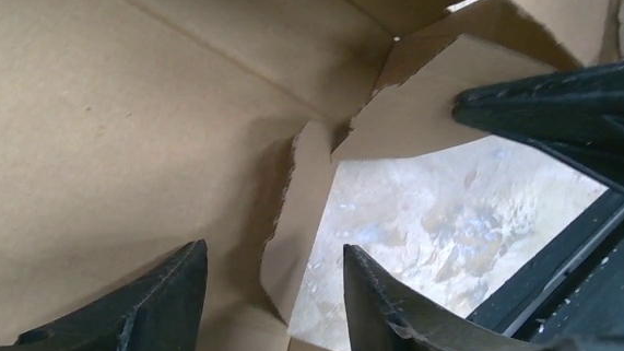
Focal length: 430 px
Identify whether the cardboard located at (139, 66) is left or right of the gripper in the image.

left

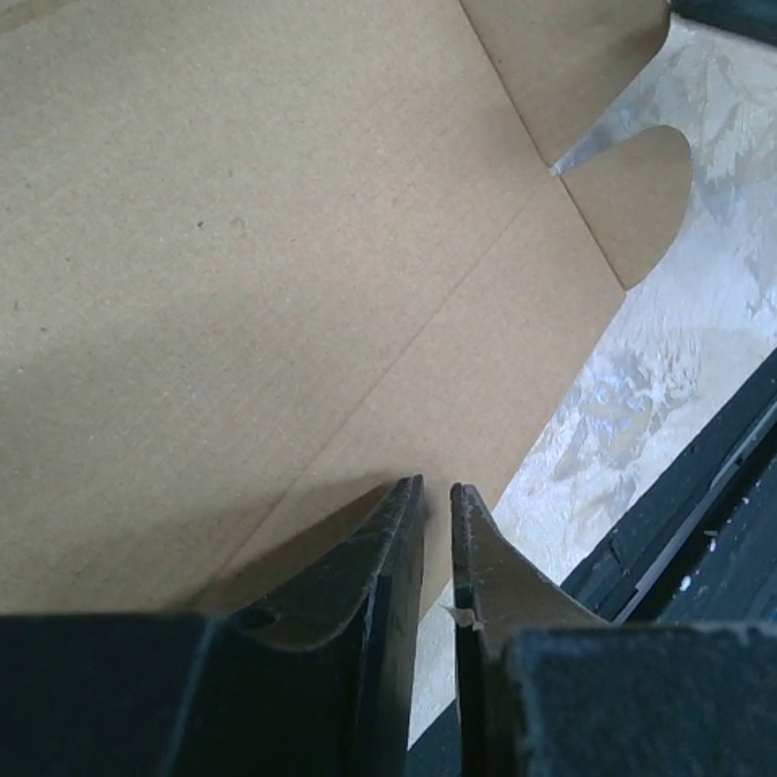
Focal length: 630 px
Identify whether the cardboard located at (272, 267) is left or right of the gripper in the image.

left

